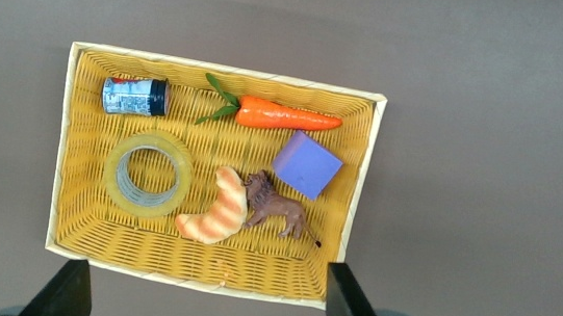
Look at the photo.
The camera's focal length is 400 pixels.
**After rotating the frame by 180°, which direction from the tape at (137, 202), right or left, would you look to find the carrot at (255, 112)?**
left

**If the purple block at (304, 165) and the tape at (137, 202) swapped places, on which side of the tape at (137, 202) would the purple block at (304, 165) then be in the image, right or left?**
left

